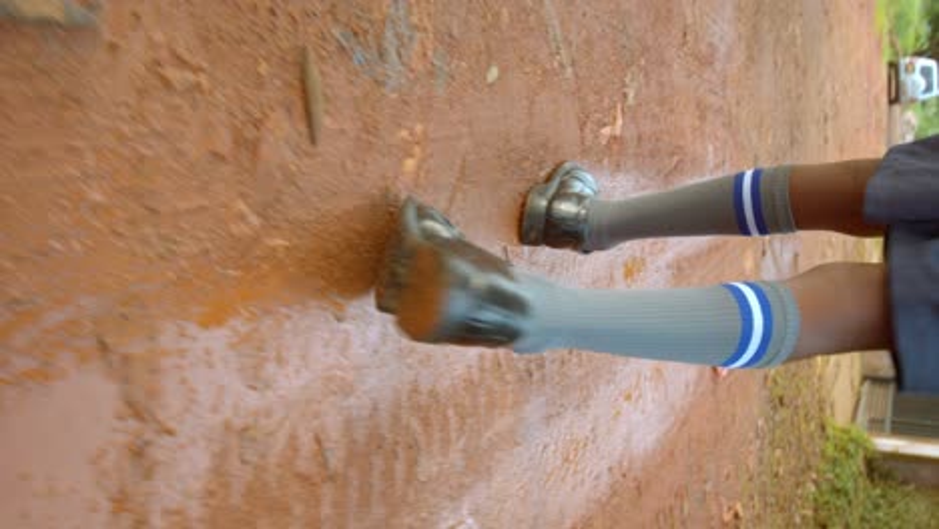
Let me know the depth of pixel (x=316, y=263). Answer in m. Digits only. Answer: 1.34
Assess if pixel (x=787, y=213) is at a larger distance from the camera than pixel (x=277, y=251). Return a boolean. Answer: true
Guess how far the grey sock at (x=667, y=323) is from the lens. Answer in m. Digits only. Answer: 1.32
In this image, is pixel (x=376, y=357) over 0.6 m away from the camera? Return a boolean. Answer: true
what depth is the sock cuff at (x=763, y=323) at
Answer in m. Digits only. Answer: 1.31
